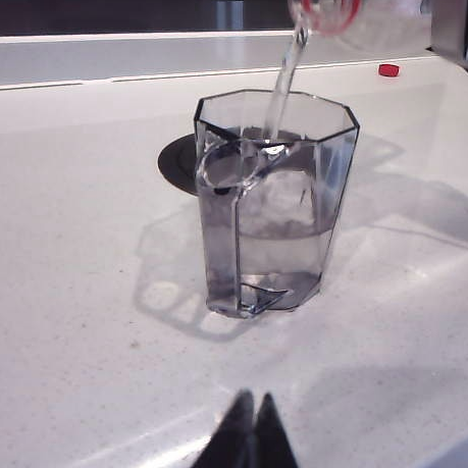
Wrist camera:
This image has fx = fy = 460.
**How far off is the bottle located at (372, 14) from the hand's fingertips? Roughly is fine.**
0.20 m.

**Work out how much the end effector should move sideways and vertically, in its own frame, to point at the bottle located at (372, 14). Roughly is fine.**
0.04 m right, 0.06 m up.

